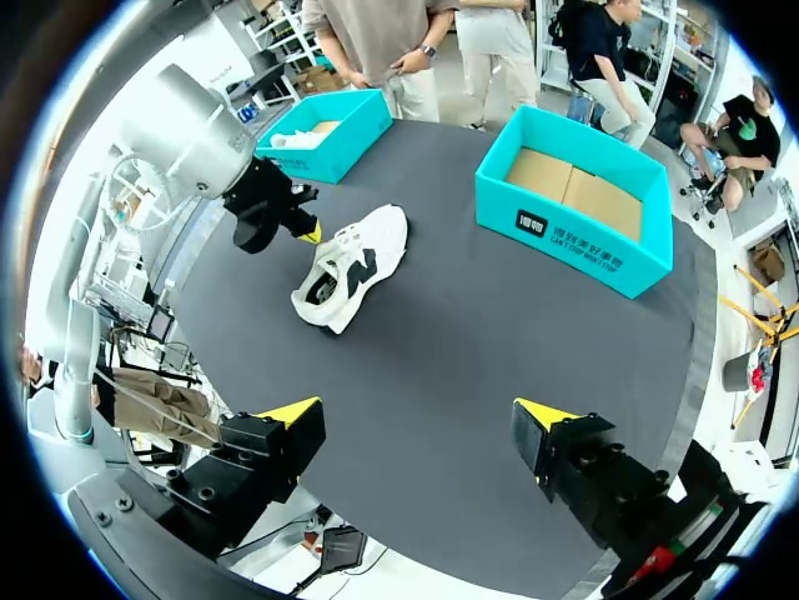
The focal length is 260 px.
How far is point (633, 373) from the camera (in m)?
0.360
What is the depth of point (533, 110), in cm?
43.1
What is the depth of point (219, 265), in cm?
66.5
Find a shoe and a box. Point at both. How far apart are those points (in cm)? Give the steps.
Shoe: at (365, 253), depth: about 46.6 cm
Box: at (583, 199), depth: about 48.0 cm
Offset across the image: about 49.9 cm
Depth offset = 48.0 - 46.6 = 1.4 cm
Total distance = sqrt(offset across the image^2 + depth offset^2) = sqrt(49.9^2 + 1.4^2) = 49.9 cm
